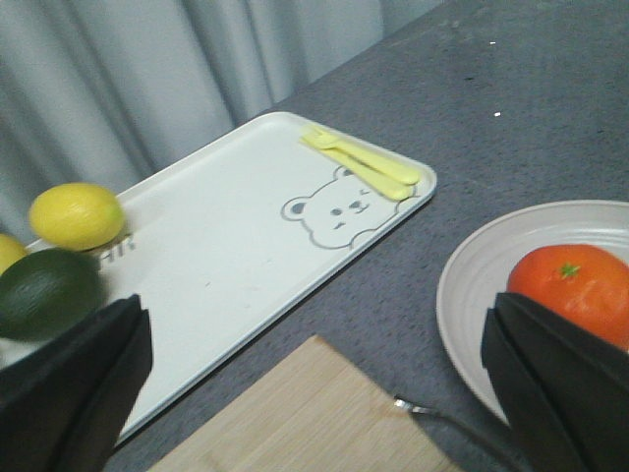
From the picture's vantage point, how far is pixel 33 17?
1.417 feet

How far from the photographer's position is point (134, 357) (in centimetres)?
8.6

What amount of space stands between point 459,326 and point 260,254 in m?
0.178

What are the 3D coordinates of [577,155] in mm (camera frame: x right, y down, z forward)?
(230, -51, 427)

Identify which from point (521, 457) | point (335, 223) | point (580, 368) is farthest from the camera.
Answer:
point (335, 223)

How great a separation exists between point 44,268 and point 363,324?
0.773 feet

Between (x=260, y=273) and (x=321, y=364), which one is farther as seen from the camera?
(x=260, y=273)

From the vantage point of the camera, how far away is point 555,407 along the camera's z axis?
0.082 meters

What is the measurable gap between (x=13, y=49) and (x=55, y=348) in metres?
0.470

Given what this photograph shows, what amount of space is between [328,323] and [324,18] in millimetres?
480

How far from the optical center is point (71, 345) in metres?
0.070

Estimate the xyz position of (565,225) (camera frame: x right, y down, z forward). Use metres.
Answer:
(0.178, 0.008, 0.345)

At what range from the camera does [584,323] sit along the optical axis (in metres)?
0.248

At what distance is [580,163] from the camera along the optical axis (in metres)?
0.418

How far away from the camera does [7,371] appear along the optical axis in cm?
6.3

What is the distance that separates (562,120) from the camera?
47.3 cm

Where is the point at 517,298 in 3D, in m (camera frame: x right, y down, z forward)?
(0.042, 0.017, 0.101)

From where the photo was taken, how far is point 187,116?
0.571 m

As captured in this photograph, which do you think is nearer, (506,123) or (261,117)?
(506,123)

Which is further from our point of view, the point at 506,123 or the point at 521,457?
the point at 506,123

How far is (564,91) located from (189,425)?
1.563 feet

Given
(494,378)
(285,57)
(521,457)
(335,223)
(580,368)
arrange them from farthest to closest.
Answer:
(285,57)
(335,223)
(521,457)
(494,378)
(580,368)

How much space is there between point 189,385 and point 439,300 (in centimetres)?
17.0
